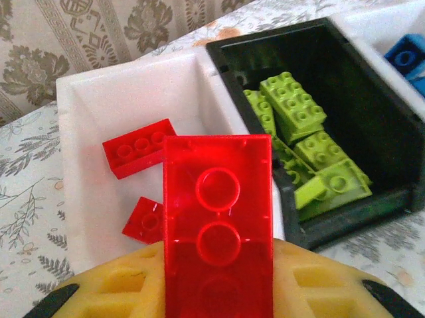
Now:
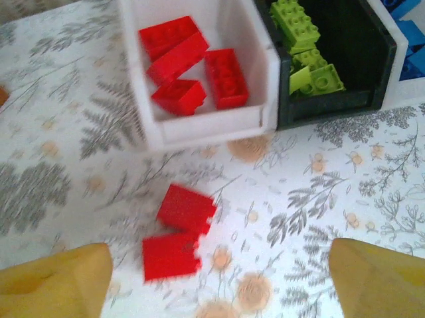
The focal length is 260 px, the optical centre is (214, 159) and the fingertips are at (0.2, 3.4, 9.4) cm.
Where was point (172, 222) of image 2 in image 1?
out of view
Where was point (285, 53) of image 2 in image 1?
[284, 177]
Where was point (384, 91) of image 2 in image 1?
out of view
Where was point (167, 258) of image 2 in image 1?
out of view
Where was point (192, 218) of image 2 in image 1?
out of view
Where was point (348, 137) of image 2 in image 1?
[385, 244]
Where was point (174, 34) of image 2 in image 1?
[148, 145]
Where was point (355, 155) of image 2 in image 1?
[401, 272]
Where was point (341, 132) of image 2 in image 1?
[375, 238]
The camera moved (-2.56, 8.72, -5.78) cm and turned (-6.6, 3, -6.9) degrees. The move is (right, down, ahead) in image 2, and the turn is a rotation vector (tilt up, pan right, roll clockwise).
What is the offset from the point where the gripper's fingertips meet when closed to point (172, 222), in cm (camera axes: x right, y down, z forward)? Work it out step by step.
In image 1: out of view, so can't triangulate
Depth by eye ~ 20.2 cm
Right of the camera = (x - centre x) * depth / focal length = (172 - 214) * 20.2 / 260 = -3.3 cm
Down from the camera = (y - centre y) * depth / focal length = (222 - 159) * 20.2 / 260 = 4.9 cm
Offset = (right, down, depth) - fingertips = (-3.3, 4.9, 20.2) - (0.2, 3.4, 9.4) = (-3.5, 1.5, 10.8) cm
Between the fingers? no
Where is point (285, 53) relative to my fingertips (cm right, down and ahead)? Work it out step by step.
In image 1: (284, 177)
Lens distortion: small
With the camera's turn undone = (284, 177) rotated by (6.6, -3, 6.9) degrees = (269, 154)
Shift in y = 154 - 53 = 101 px
Pixels from centre = 154 - 159 = -5 px
Depth = (focal length * move down - pixels from centre * move ahead) / shift = (260 * 8.72 - (-5) * (-5.78)) / 101 = (2267.2 - 28.9) / 101 = 2238.3 / 101 = 22.2 cm
Right of the camera = (x - centre x) * depth / focal length = (285 - 214) * 22.2 / 260 = 6.1 cm
Down from the camera = (y - centre y) * depth / focal length = (53 - 159) * 22.2 / 260 = -9.1 cm
Offset = (right, down, depth) - fingertips = (6.1, -9.1, 22.2) - (0.2, 3.4, 9.4) = (5.9, -12.5, 12.8) cm
Between the fingers? no
